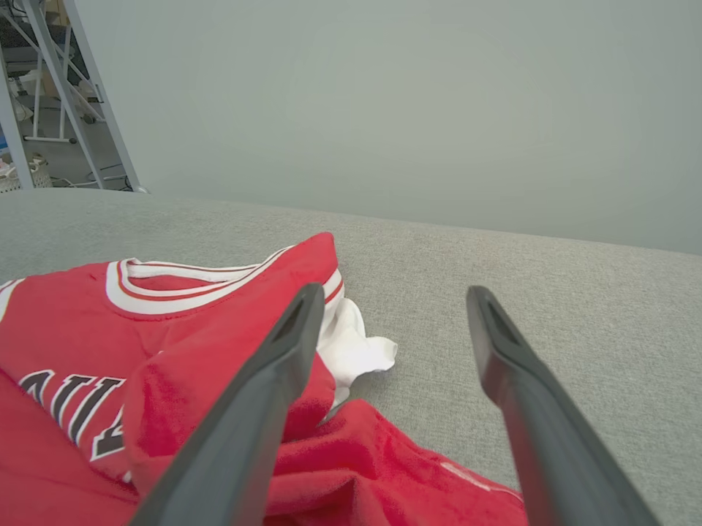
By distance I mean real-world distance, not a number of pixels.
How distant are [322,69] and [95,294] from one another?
456 mm

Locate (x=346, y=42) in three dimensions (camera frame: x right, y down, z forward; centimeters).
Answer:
(-0.7, -33.2, 53.5)

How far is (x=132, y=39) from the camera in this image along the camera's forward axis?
64.5 cm

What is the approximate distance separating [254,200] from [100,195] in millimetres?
288

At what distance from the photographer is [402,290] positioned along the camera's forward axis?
298 millimetres

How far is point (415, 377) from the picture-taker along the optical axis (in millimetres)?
225

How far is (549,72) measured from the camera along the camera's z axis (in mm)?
469

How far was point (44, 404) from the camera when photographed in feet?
0.679

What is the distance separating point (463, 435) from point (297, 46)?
0.587 m

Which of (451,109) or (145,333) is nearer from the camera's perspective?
(145,333)

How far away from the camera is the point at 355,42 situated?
20.89 inches

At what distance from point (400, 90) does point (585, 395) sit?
0.493 meters

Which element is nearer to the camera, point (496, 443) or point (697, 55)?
point (496, 443)

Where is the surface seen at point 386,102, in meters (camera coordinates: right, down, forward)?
(0.057, -0.255, 0.565)

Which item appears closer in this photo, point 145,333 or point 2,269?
point 145,333

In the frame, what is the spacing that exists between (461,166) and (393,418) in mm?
481

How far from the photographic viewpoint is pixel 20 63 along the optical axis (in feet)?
7.056

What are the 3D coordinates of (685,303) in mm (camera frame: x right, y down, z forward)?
(288, 35, 278)

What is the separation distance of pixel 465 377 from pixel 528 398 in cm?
16.6

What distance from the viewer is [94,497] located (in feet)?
0.556

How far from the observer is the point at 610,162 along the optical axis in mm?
505

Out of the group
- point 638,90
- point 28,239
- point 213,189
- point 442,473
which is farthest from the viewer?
point 213,189

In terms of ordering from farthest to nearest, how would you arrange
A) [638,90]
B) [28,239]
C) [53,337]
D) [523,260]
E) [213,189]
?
[213,189] > [638,90] > [28,239] > [523,260] > [53,337]
